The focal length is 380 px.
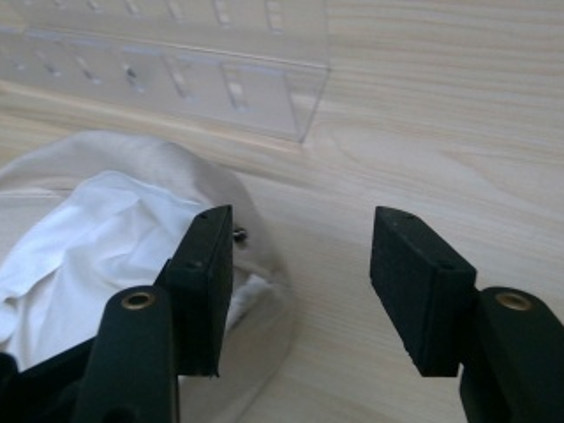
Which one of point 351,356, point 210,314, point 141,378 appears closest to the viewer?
point 141,378

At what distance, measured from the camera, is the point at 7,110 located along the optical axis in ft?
1.042

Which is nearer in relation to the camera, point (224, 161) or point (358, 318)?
point (358, 318)

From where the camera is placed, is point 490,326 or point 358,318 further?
point 358,318

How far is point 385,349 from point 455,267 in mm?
140

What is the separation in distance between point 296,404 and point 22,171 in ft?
0.703

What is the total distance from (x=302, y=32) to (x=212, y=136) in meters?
0.092

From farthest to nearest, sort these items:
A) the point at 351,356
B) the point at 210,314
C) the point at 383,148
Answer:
the point at 383,148 > the point at 351,356 > the point at 210,314

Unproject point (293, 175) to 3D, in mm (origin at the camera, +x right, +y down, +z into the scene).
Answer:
(7, -23, 244)

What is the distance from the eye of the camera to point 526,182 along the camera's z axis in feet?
0.709

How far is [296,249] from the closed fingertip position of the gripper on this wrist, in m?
0.114

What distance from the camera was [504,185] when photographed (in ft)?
0.713

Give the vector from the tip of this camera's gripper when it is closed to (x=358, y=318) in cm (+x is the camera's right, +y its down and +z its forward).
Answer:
(3.5, 5.0, 9.3)

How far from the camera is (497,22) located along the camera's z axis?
257 mm

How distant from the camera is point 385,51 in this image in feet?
0.870

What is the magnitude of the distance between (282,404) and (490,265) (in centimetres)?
13.1

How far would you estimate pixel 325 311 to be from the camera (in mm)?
210

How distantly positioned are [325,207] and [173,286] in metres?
0.167

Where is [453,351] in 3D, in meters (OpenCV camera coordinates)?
(0.033, 0.027, 0.075)

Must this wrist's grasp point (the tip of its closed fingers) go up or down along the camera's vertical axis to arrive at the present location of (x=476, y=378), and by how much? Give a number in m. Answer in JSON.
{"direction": "down", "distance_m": 0.023}

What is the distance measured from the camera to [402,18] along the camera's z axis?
272mm

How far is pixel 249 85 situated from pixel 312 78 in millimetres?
71

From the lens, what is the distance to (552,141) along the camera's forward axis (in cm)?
22.2

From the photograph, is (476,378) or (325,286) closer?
(476,378)

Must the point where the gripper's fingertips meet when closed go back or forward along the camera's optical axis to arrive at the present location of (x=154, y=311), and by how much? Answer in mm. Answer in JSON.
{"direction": "back", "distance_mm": 47}

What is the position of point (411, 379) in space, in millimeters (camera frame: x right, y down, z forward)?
(64, 83, 190)

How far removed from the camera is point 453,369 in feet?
0.249
